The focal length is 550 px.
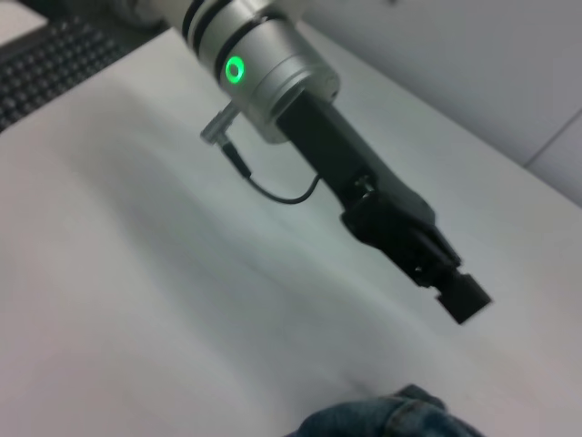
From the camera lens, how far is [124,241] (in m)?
0.358

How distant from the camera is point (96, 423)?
28.1 centimetres

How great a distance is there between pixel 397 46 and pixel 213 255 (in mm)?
380

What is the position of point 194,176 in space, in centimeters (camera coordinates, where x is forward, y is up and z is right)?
(42.3, 3.3, -7.9)

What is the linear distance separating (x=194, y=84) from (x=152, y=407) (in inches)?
11.78

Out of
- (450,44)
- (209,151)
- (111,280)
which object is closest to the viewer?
(111,280)

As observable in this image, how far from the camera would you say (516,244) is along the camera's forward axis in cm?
54.7

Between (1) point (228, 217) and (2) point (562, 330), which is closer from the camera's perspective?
(1) point (228, 217)

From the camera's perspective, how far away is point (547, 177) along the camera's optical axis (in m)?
0.658

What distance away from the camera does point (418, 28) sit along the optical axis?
61.3 cm

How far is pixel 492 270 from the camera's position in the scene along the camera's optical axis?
1.649 ft

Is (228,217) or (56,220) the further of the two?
(228,217)

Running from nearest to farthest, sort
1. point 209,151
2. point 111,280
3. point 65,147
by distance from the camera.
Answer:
1. point 111,280
2. point 65,147
3. point 209,151

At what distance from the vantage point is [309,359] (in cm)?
35.9

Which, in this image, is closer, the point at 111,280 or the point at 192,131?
the point at 111,280

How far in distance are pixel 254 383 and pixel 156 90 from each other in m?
0.267

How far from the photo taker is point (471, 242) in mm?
517

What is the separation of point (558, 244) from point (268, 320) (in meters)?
0.365

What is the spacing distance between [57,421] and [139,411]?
40mm

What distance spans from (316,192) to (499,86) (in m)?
0.280

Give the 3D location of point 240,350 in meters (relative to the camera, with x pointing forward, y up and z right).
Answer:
(0.342, -0.081, -0.035)

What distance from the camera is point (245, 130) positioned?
1.590 ft

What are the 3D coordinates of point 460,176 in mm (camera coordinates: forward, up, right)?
(587, 46, 174)
